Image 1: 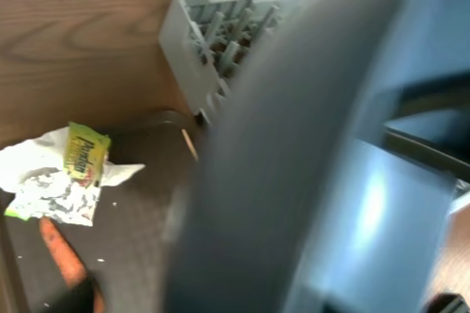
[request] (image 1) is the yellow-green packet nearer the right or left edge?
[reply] Left
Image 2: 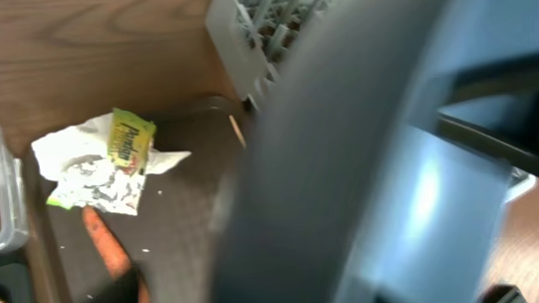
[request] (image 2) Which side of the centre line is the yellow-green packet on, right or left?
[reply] Left
